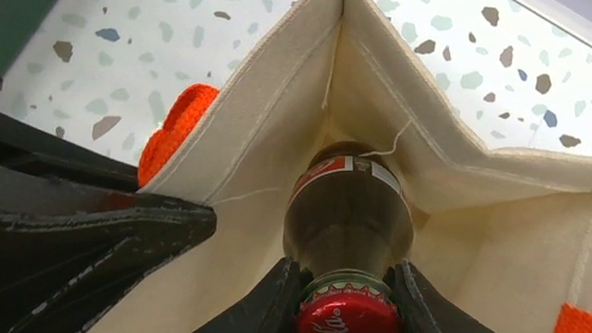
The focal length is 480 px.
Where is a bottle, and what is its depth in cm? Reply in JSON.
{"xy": [349, 223], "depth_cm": 15.8}
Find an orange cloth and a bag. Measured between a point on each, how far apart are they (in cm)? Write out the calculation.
Orange cloth: at (199, 96), depth ~ 14.5 cm
Bag: at (538, 240), depth ~ 21.0 cm
Difference across the image ~ 13.7 cm
Depth difference = 21.0 - 14.5 = 6.5 cm
Distance = sqrt(difference across the image**2 + depth difference**2) = sqrt(13.7**2 + 6.5**2) = 15.2 cm
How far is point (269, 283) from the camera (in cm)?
11.9
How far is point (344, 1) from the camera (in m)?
0.155
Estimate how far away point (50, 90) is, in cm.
39.2
